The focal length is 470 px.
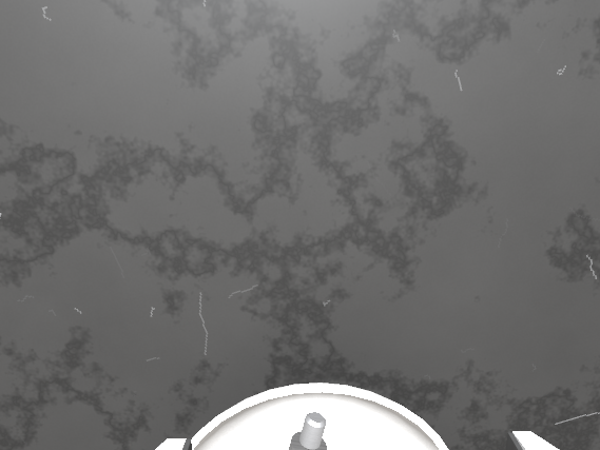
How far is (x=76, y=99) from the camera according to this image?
174 millimetres

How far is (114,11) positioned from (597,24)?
17.3 cm

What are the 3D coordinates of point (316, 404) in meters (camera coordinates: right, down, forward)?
(0.007, 0.079, 0.206)

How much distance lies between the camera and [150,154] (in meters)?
0.179

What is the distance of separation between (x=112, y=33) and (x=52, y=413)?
16.3 cm

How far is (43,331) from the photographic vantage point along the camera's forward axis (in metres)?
0.199

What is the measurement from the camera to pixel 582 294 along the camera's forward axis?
0.198 m

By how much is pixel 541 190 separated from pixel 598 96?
4.0 cm

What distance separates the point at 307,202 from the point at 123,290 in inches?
3.30

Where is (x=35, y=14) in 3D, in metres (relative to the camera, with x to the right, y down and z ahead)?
(-0.092, -0.073, 0.166)

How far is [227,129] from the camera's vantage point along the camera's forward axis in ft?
0.581

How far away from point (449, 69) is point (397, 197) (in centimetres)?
5.1

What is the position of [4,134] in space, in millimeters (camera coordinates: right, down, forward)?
(-110, -34, 177)

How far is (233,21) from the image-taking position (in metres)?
0.167

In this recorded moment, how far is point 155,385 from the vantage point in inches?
8.14

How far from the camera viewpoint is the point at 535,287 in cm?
19.6

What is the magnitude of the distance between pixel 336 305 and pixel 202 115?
3.68 inches

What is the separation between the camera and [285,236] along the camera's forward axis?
18.9 cm
